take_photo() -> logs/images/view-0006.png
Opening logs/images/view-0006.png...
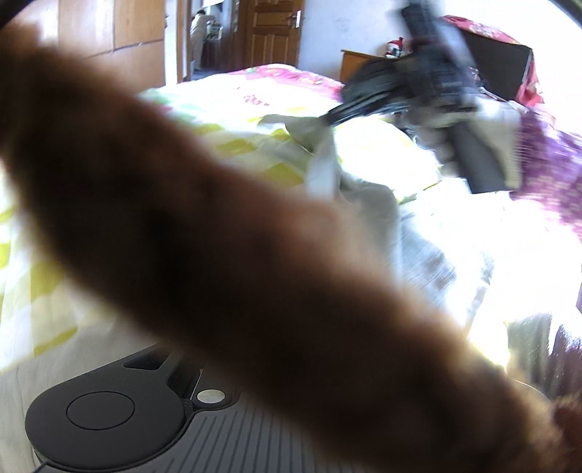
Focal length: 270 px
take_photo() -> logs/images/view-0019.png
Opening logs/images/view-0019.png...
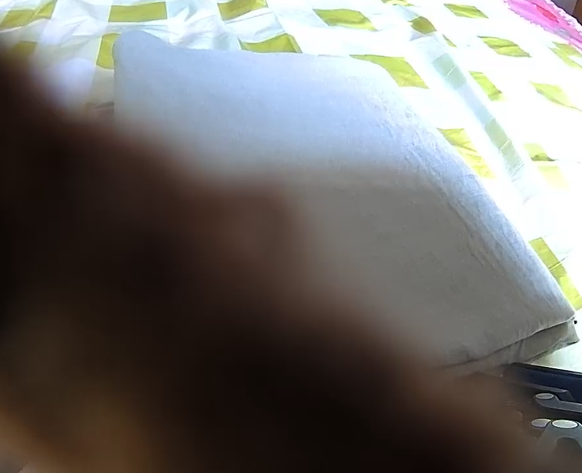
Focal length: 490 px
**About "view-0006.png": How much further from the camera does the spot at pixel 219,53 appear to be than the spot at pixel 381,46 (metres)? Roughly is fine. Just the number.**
1.6

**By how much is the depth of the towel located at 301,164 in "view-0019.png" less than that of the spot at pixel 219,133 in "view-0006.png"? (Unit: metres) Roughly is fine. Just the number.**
0.2

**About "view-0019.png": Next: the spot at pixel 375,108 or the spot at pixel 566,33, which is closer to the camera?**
spot at pixel 375,108

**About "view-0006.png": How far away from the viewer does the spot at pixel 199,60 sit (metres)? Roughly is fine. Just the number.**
3.6

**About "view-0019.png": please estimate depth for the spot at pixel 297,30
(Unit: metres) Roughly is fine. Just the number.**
0.4

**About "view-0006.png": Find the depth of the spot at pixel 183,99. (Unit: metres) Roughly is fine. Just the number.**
0.7

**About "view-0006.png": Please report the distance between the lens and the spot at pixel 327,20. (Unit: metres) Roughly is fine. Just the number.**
1.7

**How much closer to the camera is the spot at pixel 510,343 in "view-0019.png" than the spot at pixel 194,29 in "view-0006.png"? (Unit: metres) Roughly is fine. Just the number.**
2.8

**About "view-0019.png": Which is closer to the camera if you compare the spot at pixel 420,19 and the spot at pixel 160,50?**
spot at pixel 160,50

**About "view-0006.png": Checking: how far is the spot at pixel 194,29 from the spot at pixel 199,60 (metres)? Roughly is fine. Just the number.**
0.6

